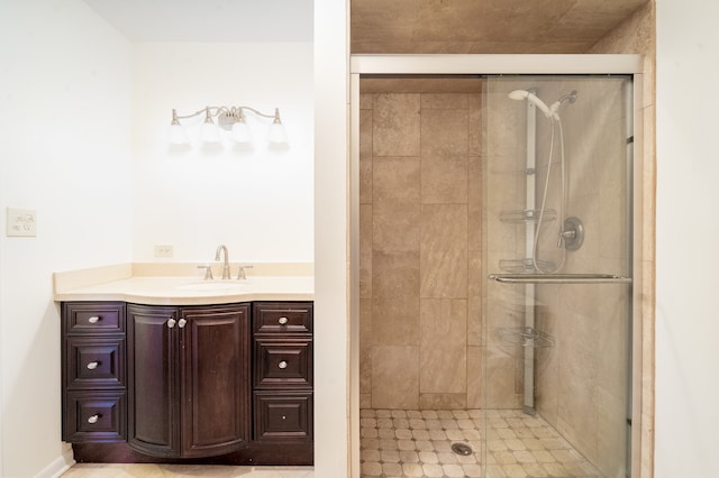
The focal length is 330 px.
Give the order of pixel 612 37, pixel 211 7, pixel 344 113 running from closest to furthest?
pixel 344 113 < pixel 612 37 < pixel 211 7

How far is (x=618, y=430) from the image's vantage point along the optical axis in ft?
4.65

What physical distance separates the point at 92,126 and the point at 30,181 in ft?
1.72

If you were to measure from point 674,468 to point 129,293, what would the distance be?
244 centimetres

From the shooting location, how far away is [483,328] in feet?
4.95

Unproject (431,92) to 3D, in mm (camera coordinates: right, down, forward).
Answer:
(483, -977, 2209)

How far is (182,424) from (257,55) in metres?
2.24

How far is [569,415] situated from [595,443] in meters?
0.15

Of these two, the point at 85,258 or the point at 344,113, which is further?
the point at 85,258

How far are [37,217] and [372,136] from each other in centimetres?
187

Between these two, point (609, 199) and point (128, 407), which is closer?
point (609, 199)

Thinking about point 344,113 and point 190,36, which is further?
point 190,36

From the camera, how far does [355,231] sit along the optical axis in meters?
1.32

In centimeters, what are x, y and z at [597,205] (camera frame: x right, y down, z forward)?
(103, -14, 144)

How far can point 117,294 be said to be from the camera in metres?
1.69

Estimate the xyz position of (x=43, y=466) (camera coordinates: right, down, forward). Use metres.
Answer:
(-1.54, 1.11, 1.62)

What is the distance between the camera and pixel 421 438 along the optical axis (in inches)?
76.4

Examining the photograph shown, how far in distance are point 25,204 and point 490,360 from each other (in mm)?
2276

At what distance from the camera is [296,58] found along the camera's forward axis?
7.36ft

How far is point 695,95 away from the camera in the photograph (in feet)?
3.81

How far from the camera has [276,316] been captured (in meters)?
1.73

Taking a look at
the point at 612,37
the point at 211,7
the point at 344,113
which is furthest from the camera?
the point at 211,7

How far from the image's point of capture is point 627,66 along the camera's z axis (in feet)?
4.44
